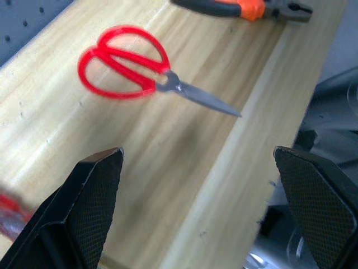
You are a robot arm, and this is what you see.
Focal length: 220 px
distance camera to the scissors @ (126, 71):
0.22 m
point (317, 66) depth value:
0.22 m
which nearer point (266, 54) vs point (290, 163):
point (290, 163)
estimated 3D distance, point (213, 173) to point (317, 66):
0.16 m
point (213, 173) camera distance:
0.18 m
